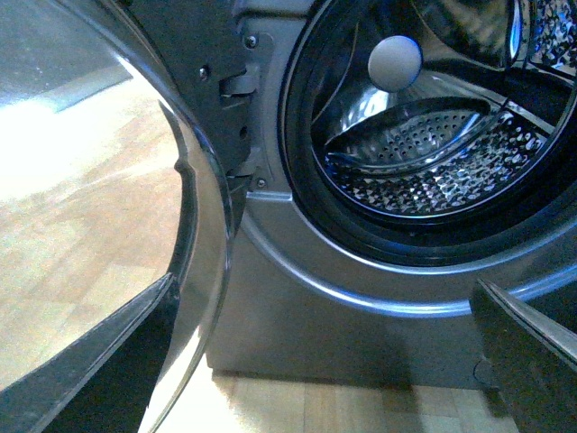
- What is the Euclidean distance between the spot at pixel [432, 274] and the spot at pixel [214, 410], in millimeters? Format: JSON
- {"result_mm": 417}
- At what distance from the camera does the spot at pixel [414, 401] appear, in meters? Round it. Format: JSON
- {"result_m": 0.62}
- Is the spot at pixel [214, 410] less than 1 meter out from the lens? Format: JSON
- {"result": true}
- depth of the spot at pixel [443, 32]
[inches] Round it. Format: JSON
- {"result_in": 27}
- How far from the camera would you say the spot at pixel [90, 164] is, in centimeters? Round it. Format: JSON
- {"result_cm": 22}
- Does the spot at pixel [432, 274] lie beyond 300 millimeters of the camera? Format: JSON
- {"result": true}
